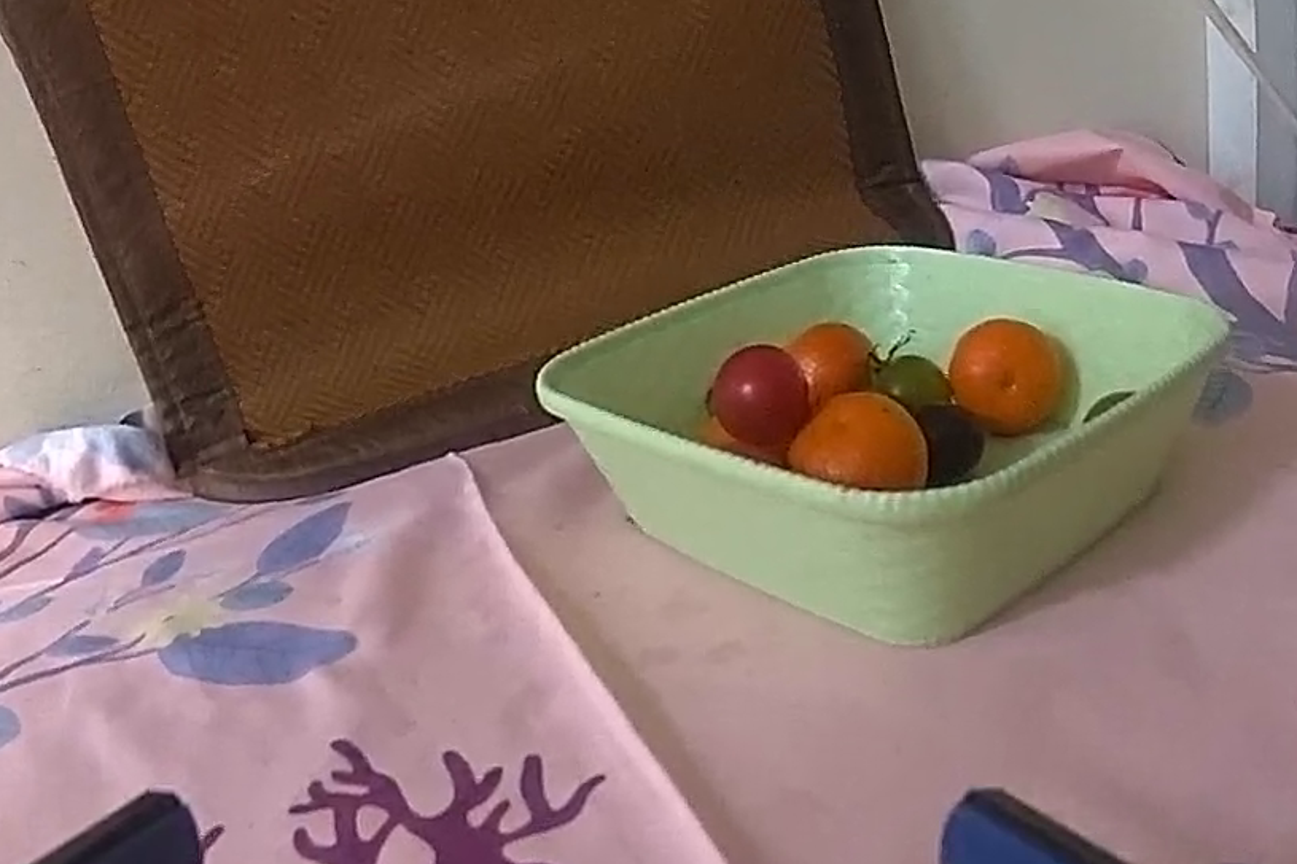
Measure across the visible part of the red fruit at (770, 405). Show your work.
Physical size ≈ 2.9 cm
Opposite edges: (726, 360), (796, 431)
Size in the image = √((796 − 726)² + (431 − 360)²) = 100 px
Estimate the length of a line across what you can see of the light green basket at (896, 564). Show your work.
Physical size ≈ 19.1 cm
Opposite edges: (538, 382), (1154, 487)
Size in the image = √((1154 − 538)² + (487 − 382)²) = 625 px
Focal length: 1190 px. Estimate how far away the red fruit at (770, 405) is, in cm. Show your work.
Depth = focal length × physical size / size in the image = 1190 × 2.9 / 100 = 34.5 cm
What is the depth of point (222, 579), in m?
0.40
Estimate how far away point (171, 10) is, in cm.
44.7
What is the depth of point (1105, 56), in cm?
60.4
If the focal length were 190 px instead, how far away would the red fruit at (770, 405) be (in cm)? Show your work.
Depth = focal length × physical size / size in the image = 190 × 2.9 / 100 = 5.5 cm
